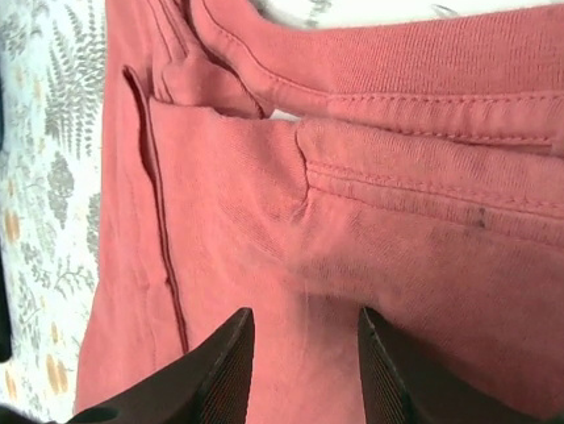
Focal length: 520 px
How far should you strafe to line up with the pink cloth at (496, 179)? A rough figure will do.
Best guess: 4 cm right.
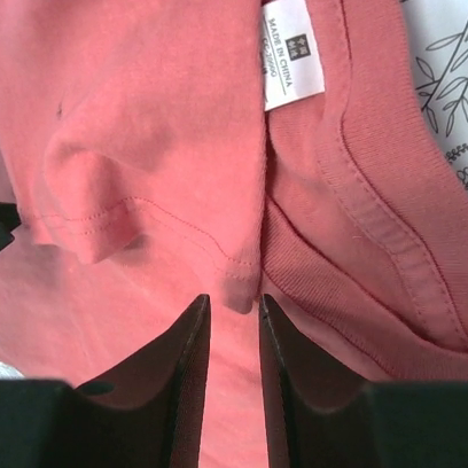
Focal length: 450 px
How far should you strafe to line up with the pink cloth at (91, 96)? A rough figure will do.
Best guess: 5 cm left.
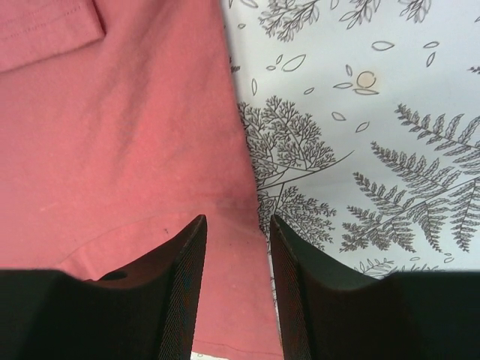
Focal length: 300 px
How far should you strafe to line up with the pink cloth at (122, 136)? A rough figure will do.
Best guess: 7 cm left.
